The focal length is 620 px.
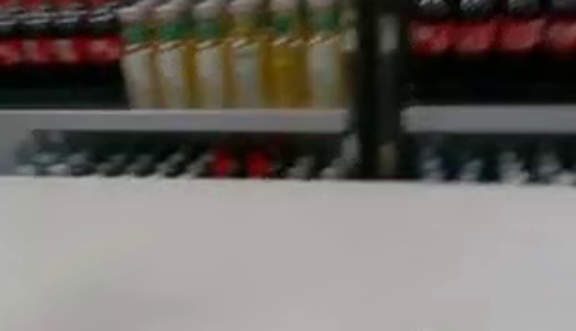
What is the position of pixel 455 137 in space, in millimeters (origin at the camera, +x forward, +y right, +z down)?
(1348, 360, -58)

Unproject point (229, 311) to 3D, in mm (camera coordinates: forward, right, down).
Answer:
(442, -43, 106)

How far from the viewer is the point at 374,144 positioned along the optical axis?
1.054 meters

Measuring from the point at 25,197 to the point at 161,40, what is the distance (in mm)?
603

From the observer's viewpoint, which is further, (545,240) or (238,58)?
(238,58)

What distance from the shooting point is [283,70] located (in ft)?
3.815

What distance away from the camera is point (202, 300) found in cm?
45.7

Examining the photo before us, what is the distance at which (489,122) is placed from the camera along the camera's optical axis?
41.97 inches

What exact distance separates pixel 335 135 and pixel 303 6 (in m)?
0.306

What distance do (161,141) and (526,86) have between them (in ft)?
2.756

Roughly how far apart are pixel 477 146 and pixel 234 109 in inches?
20.29

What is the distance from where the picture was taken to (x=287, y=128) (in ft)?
3.820

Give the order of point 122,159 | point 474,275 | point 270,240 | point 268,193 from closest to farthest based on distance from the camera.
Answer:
point 474,275, point 270,240, point 268,193, point 122,159

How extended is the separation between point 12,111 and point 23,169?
5.66 inches

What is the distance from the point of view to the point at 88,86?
1.271 m

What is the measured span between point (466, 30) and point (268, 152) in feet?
1.537

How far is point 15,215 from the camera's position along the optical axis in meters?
0.626

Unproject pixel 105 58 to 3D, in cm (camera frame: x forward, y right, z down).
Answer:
(123.2, -35.6, -20.6)

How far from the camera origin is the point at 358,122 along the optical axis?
1.047m

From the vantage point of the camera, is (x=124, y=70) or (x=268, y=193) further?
(x=124, y=70)

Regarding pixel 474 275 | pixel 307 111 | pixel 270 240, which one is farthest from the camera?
pixel 307 111

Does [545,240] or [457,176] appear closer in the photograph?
[545,240]

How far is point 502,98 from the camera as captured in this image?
3.570ft
